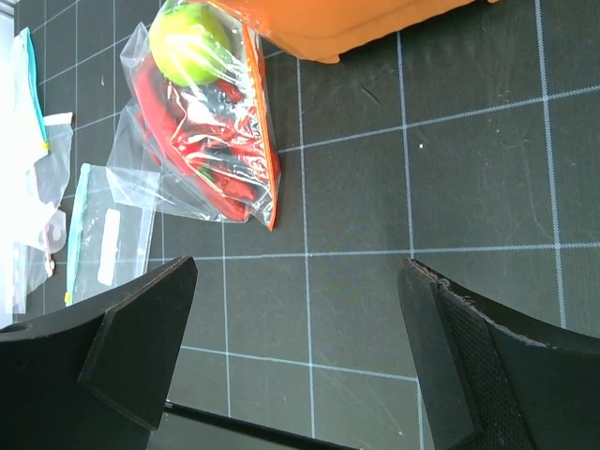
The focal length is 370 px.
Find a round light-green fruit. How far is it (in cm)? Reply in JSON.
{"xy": [190, 44], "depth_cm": 35.8}
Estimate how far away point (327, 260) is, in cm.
35.5
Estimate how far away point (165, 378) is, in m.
0.120
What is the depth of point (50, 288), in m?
0.611
